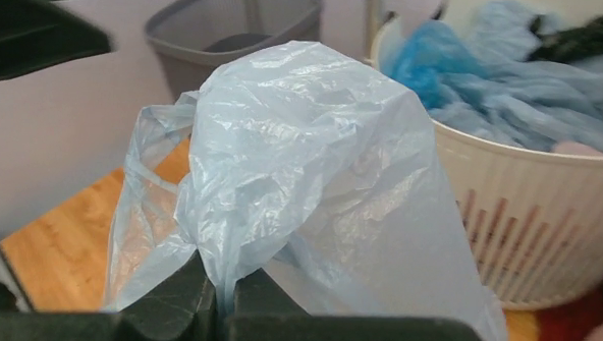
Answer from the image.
**Question:** Work out how far the surface at x=499, y=241 is from the camera's viewpoint. Report lengths in mm.
**Answer:** It's 475 mm away.

**Question:** Work out how far the surface at x=200, y=174 is from the camera's viewpoint. Report lengths in mm.
**Answer:** It's 105 mm away.

**Question:** Work out how far the surface at x=475, y=235 is from the camera's viewpoint. Report lengths in mm.
**Answer:** It's 484 mm away.

**Question:** Work out how far the surface at x=354, y=183 is from the camera's viewpoint. Report lengths in mm.
**Answer:** It's 125 mm away.

**Question:** Work out how far the surface at x=378, y=266 is from the camera's viewpoint. Report lengths in mm.
**Answer:** It's 129 mm away.

**Question:** Work out how far the surface at x=519, y=24 is from the camera's viewpoint. Report lengths in mm.
**Answer:** It's 590 mm away.

**Question:** At what distance from the camera does the surface at x=592, y=281 appear in mm?
**Answer:** I'd estimate 534 mm.

**Question:** Measure the straight-line distance from the surface at x=378, y=266 to the surface at x=499, y=241. Report lengths in mm.
**Answer:** Looks like 393 mm.

